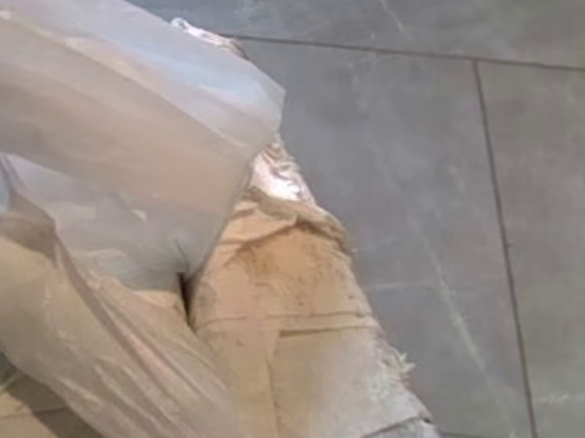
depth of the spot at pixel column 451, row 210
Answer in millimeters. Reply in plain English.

From the viewpoint of this photo, the spot at pixel column 451, row 210 is 951 millimeters away.

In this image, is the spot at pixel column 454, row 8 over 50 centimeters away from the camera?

Yep.

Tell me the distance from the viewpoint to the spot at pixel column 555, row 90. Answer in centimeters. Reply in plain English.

The distance from the camera to the spot at pixel column 555, row 90 is 106.3 centimeters.

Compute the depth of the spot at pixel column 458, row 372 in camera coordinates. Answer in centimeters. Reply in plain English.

From the lens, the spot at pixel column 458, row 372 is about 85.7 centimeters away.

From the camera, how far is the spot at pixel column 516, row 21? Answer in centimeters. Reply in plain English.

From where the picture was taken, the spot at pixel column 516, row 21 is about 111.2 centimeters away.

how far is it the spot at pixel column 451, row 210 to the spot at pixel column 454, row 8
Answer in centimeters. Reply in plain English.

The spot at pixel column 451, row 210 and the spot at pixel column 454, row 8 sit about 27.7 centimeters from each other.

